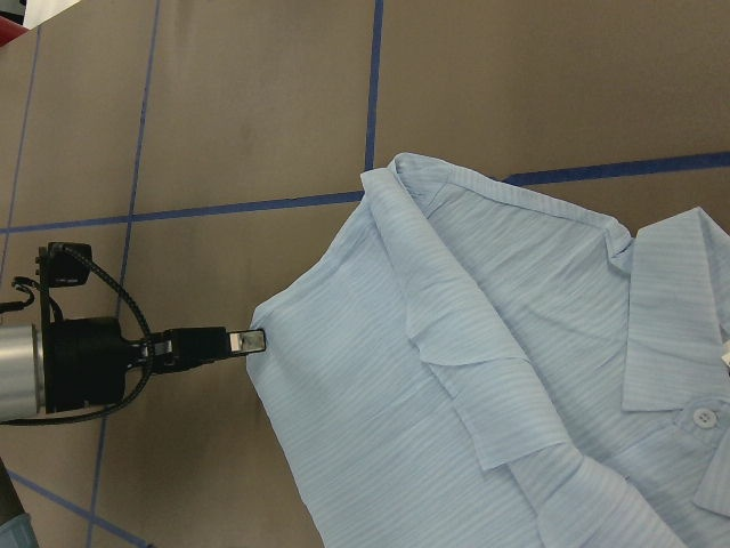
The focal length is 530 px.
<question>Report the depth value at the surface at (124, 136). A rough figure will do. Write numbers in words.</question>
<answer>Seventy-five centimetres</answer>
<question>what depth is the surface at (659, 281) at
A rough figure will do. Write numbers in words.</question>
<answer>Thirty-four centimetres</answer>
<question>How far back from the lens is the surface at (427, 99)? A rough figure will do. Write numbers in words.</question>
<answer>Forty-seven centimetres</answer>
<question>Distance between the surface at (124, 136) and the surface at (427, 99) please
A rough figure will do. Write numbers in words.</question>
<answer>Forty-nine centimetres</answer>
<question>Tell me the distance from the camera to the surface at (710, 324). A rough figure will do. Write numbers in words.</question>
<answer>Thirty-three centimetres</answer>
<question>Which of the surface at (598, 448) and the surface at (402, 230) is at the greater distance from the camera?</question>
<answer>The surface at (402, 230)</answer>
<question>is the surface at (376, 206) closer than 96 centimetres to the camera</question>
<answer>Yes</answer>
